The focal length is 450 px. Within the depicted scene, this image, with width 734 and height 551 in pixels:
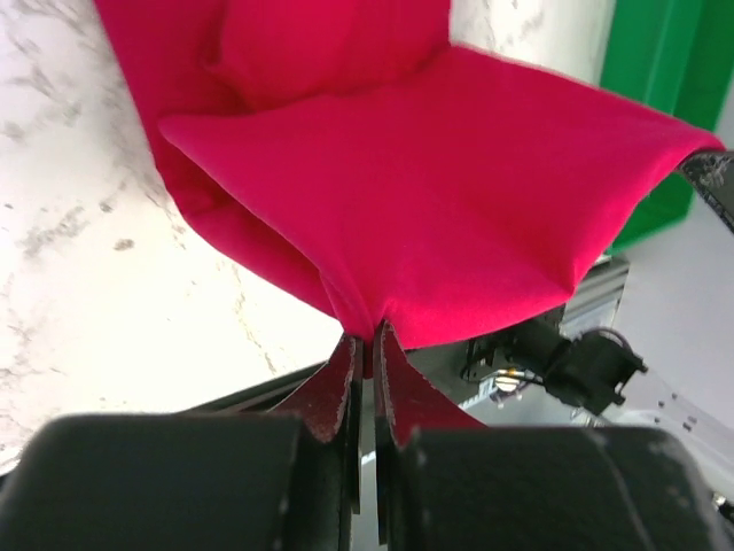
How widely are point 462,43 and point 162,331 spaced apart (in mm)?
331

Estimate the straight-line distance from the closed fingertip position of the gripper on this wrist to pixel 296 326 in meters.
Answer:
0.243

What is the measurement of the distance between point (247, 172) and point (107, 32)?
11.0cm

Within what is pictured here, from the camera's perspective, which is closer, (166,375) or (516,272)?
(516,272)

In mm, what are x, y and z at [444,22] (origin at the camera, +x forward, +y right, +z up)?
(341, 54, 195)

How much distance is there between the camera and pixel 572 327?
2.357ft

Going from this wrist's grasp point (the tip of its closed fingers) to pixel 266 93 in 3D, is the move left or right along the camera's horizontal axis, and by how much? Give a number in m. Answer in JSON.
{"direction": "left", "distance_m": 0.065}

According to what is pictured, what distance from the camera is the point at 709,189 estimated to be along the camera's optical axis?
0.737 ft

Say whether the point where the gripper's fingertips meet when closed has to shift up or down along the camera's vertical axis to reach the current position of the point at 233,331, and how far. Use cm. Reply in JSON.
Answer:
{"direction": "down", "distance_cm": 2.3}

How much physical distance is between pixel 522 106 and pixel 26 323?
1.048ft

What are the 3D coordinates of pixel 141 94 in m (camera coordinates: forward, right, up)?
(0.248, -0.129, 0.102)

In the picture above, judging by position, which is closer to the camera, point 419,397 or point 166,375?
point 419,397

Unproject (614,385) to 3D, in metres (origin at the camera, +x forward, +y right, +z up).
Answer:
(0.489, 0.264, -0.118)

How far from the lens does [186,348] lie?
327 mm

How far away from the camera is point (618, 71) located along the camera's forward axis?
49.8cm

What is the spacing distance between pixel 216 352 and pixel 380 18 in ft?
0.886

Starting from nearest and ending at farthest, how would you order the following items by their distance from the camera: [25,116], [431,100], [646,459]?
[646,459], [25,116], [431,100]

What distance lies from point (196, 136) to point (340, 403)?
20.9 cm

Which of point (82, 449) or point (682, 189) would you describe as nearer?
point (82, 449)

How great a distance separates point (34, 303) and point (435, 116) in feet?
0.866

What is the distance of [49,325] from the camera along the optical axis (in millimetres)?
267

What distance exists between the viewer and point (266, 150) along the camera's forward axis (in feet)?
0.774

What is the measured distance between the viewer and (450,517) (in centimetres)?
3.0

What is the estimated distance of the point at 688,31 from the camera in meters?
0.605

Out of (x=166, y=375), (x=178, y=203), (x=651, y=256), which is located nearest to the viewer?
(x=178, y=203)

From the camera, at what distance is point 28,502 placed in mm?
30

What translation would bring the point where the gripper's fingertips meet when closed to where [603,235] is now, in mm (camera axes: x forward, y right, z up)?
(60, 110, 38)
